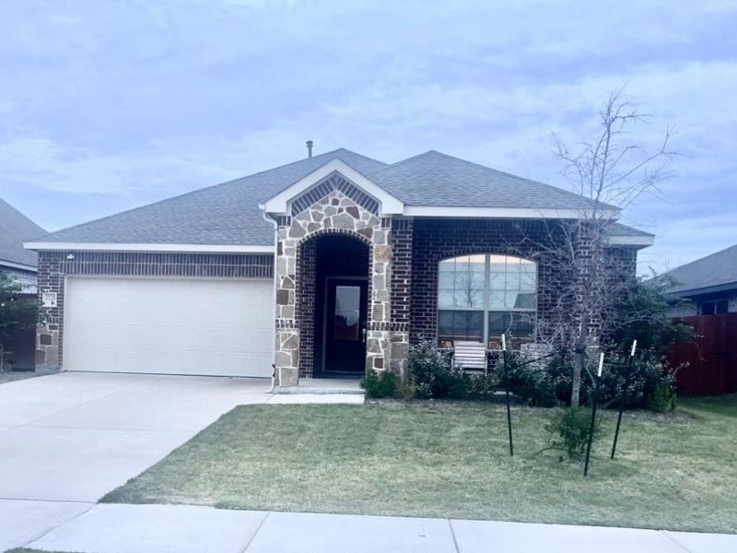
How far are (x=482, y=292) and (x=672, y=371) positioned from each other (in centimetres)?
394

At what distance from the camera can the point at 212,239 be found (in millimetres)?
14660

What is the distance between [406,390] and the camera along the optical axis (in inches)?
464

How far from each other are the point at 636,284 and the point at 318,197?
5.80 metres

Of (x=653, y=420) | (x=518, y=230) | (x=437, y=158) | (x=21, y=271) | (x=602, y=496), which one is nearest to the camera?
(x=602, y=496)

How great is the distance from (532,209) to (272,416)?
5.79m

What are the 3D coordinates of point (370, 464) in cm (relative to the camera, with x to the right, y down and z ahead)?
(3, 213, 778)

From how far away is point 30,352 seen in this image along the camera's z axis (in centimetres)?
1540

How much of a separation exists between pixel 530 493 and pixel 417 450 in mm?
1930

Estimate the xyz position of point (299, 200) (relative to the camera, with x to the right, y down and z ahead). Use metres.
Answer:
(-1.25, -1.39, 12.54)

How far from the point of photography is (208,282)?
14.9 meters

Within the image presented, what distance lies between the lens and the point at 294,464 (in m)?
7.65

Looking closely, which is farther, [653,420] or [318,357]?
[318,357]

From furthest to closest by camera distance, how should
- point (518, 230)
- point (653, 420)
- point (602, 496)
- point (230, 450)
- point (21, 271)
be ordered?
1. point (21, 271)
2. point (518, 230)
3. point (653, 420)
4. point (230, 450)
5. point (602, 496)

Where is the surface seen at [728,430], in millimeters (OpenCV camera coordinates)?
(5567, 2388, 10625)

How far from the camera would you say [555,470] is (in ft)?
25.3

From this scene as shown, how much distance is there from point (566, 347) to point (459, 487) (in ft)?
18.2

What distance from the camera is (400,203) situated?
12024 millimetres

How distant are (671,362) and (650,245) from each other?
10.1 ft

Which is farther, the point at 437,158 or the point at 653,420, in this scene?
the point at 437,158

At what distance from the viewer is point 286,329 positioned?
12381 millimetres

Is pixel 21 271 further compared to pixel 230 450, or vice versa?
pixel 21 271

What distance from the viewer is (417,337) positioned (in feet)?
42.9
